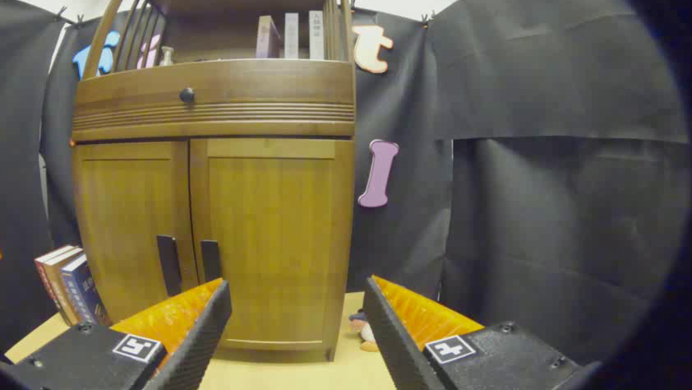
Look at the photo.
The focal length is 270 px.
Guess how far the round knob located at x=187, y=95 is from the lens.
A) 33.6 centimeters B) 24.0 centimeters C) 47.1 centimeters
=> A) 33.6 centimeters
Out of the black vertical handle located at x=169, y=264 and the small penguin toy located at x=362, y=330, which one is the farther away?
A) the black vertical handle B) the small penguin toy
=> B) the small penguin toy
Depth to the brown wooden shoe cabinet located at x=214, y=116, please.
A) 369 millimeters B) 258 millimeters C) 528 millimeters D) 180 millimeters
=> A) 369 millimeters
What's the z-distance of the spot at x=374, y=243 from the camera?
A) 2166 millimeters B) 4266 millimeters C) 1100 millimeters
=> C) 1100 millimeters
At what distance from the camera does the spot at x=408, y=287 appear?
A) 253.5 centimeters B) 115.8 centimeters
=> B) 115.8 centimeters
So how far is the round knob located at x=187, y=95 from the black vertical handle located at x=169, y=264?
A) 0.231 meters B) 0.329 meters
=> B) 0.329 meters
